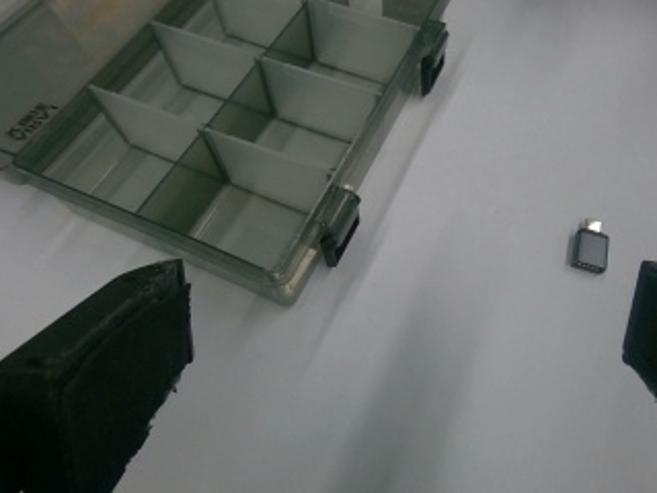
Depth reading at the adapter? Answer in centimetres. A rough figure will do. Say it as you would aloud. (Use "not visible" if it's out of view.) Twenty centimetres
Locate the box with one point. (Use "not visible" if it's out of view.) (230, 155)
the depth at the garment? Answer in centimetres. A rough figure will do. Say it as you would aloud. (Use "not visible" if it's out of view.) not visible
